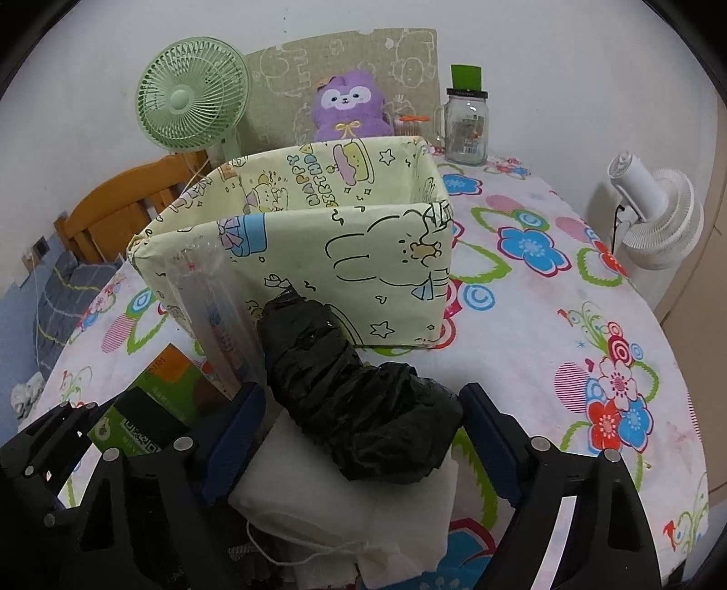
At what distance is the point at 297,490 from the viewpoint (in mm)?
88

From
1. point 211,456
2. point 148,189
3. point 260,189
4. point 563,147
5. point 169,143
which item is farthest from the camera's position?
point 148,189

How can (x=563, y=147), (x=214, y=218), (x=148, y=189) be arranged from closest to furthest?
(x=214, y=218)
(x=563, y=147)
(x=148, y=189)

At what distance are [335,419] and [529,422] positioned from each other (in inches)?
4.45

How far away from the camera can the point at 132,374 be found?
18.4 centimetres

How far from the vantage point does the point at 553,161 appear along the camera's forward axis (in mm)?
483

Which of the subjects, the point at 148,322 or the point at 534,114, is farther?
the point at 534,114

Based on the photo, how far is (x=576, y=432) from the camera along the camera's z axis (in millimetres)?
117

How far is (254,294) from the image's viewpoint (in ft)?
0.488

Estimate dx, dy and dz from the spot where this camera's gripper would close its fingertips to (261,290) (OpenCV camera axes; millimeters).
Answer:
(-56, -48, 17)

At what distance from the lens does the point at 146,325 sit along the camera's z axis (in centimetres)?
22.6

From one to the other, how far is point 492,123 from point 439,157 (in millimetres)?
181

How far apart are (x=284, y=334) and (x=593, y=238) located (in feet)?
1.160

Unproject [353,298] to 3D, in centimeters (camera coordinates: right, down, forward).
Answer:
(-0.4, -0.6, 14.4)

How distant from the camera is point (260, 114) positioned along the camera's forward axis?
1.580ft

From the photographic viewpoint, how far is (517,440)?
0.070m

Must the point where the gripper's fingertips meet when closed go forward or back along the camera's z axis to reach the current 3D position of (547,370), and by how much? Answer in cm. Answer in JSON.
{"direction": "forward", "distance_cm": 2.0}

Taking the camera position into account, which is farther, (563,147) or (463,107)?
(563,147)

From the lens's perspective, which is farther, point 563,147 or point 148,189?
point 148,189

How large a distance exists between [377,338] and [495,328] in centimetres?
8.3

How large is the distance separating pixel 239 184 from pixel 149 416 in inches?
9.11

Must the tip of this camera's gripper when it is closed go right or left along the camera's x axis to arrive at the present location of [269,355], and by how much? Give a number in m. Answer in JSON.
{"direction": "left", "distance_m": 0.042}

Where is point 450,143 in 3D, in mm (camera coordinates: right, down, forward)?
(153, -286, 399)

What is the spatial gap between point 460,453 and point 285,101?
661 millimetres

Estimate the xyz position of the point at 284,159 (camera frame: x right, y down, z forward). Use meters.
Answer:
(-0.071, -0.141, 0.225)

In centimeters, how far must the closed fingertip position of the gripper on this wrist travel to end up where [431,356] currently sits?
6.0

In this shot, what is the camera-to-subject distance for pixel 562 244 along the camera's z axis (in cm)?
23.9
